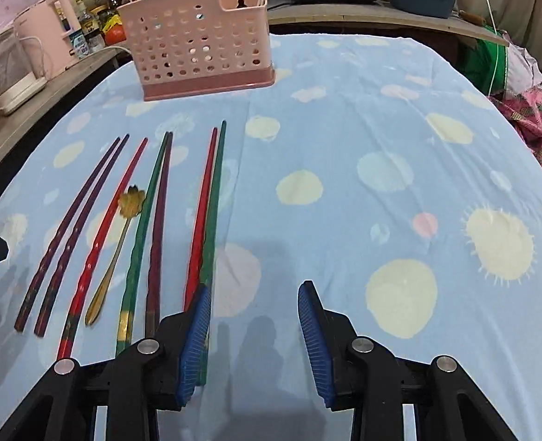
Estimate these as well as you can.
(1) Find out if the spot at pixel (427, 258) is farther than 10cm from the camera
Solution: Yep
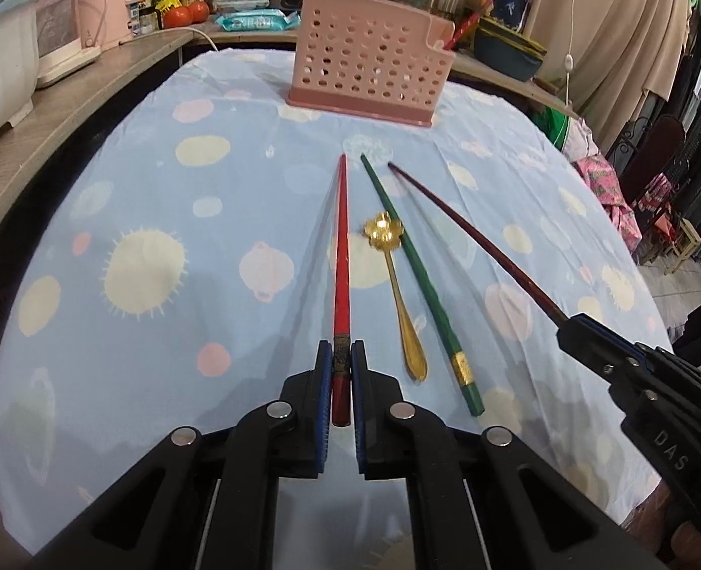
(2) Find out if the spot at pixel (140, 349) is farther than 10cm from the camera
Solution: Yep
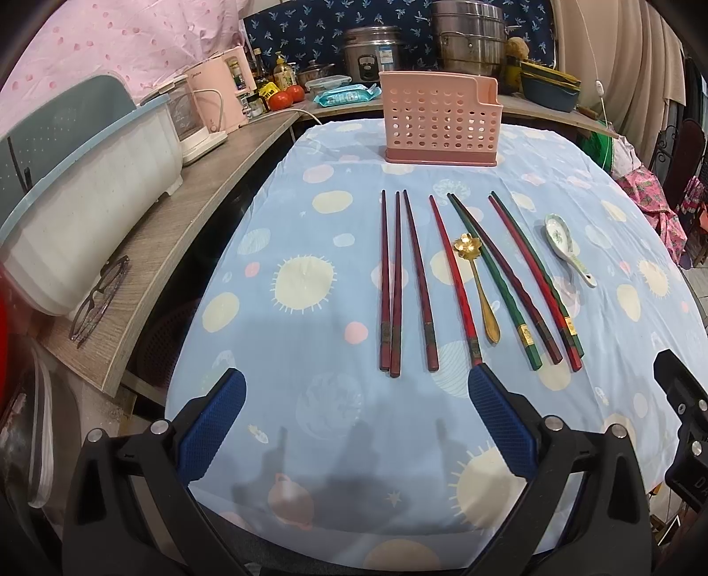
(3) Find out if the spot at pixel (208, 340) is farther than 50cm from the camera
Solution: Nope
